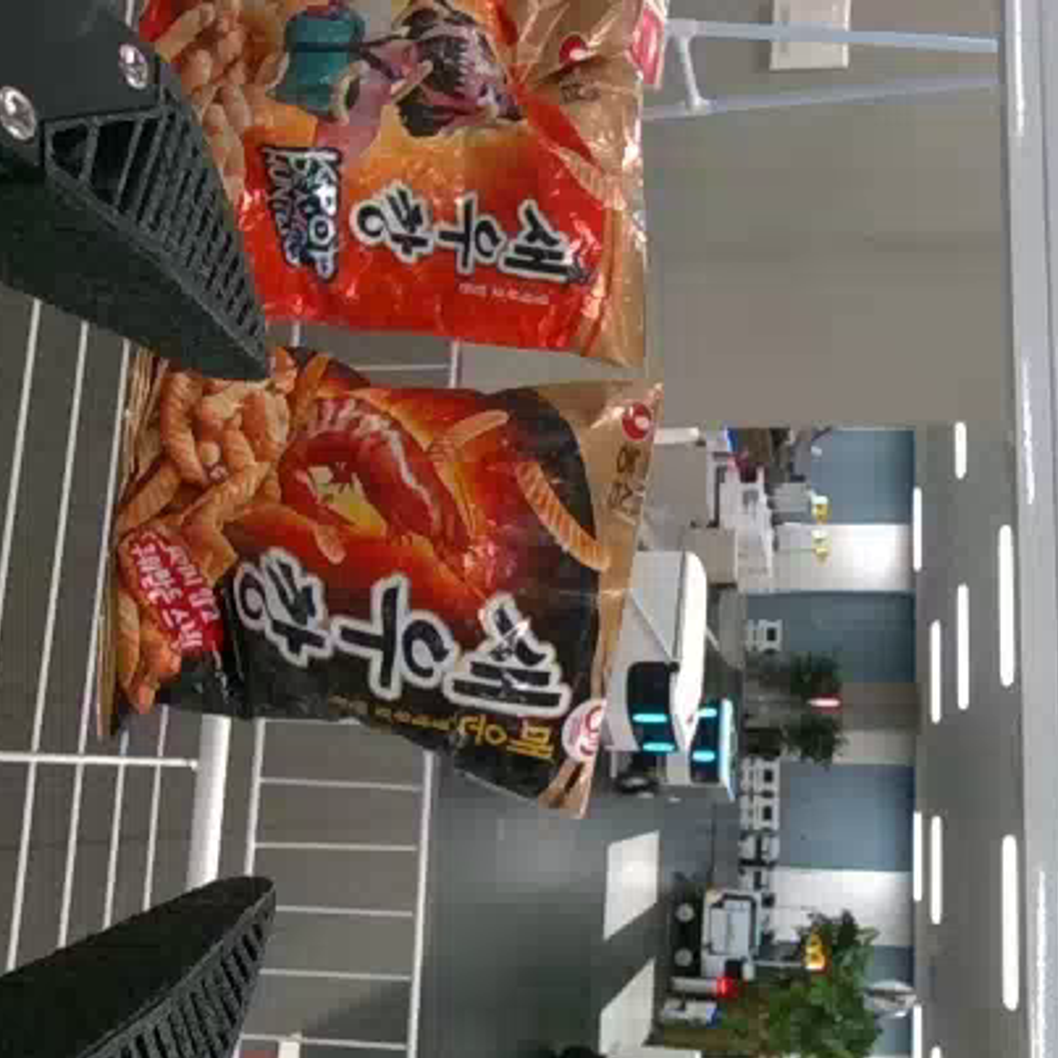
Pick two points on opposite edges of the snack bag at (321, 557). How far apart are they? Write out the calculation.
Actual size: about 19.1 cm
Edges: (117, 528), (624, 601)
Size in the image = sqrt((624 - 117)^2 + (601 - 528)^2) = 512 px
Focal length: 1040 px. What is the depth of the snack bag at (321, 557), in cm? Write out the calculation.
Depth = focal length * actual size / size in the image = 1040 * 19.1 / 512 = 38.8 cm
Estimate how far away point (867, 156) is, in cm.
156.7
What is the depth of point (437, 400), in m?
0.389
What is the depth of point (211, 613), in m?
0.387
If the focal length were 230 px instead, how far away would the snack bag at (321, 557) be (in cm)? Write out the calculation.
Depth = focal length * actual size / size in the image = 230 * 19.1 / 512 = 8.6 cm
